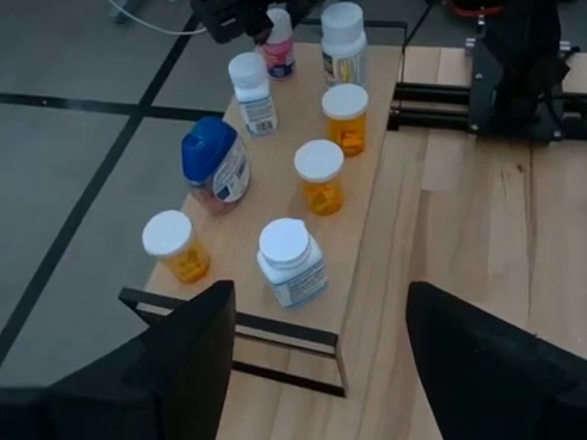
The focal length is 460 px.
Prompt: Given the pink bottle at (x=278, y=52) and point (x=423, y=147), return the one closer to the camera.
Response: the pink bottle at (x=278, y=52)

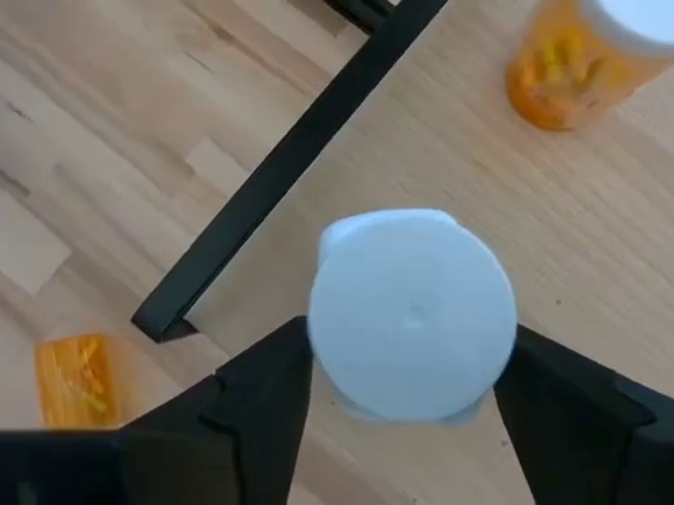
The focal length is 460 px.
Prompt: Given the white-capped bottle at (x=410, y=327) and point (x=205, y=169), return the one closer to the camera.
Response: the white-capped bottle at (x=410, y=327)

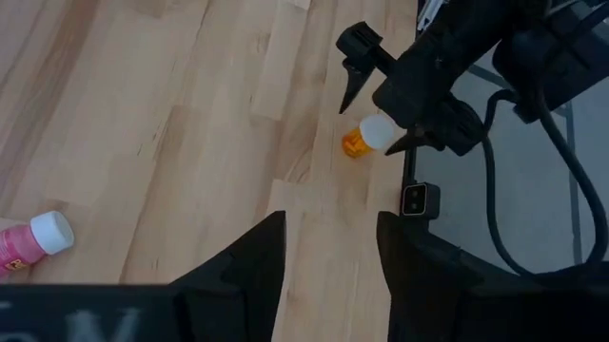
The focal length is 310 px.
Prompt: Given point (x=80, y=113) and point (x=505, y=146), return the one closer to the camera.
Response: point (x=80, y=113)

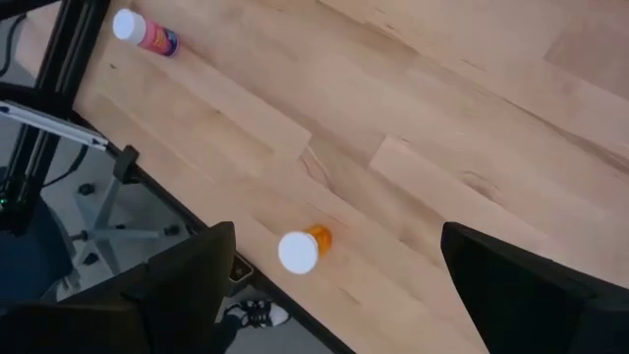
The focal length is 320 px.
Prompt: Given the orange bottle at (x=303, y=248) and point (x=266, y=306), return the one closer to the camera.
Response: the orange bottle at (x=303, y=248)

